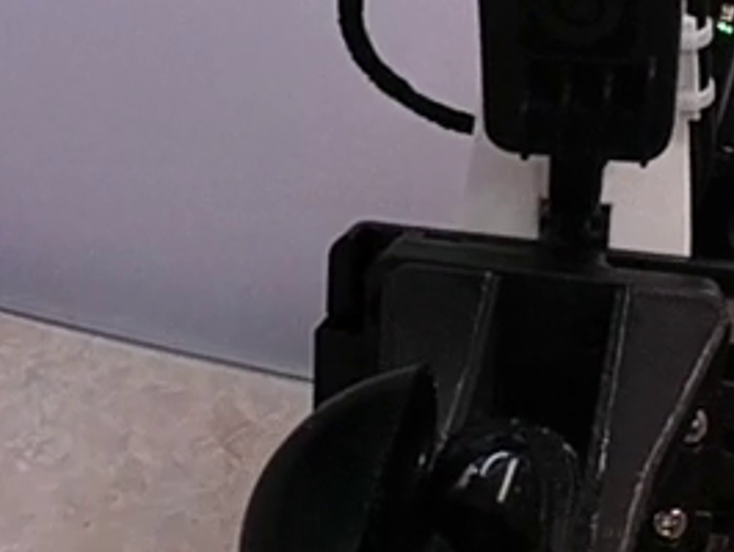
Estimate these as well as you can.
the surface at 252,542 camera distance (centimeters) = 11.4
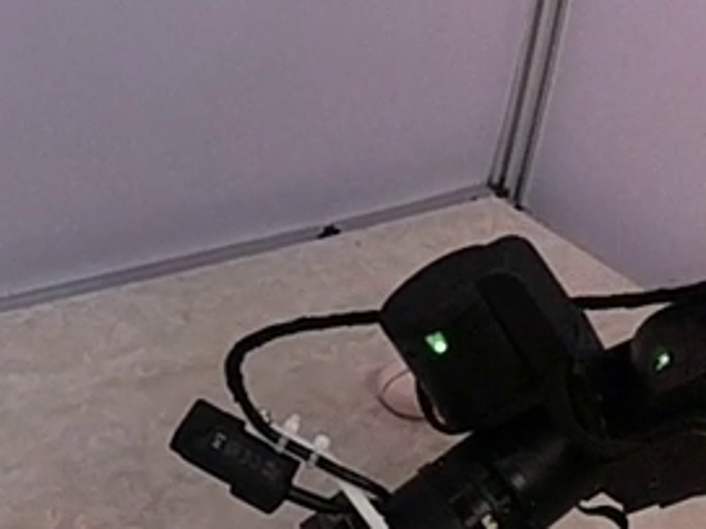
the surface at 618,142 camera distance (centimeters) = 90.1
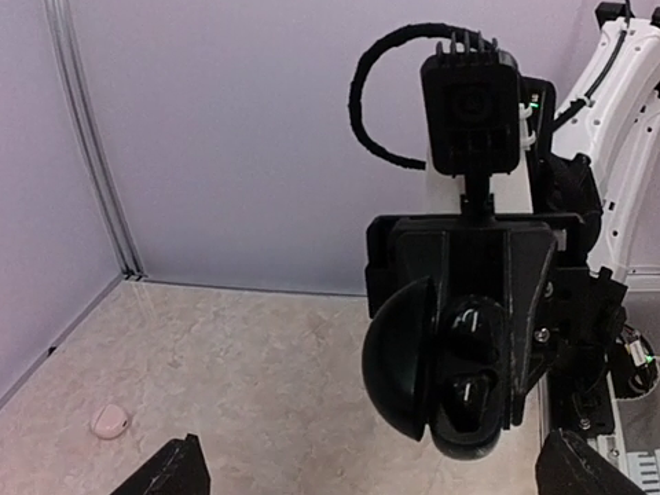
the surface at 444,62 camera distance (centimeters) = 15.7
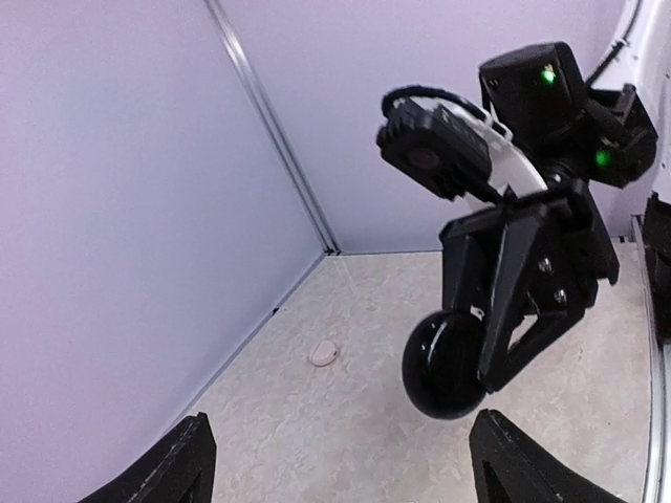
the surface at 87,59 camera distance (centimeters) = 51.2
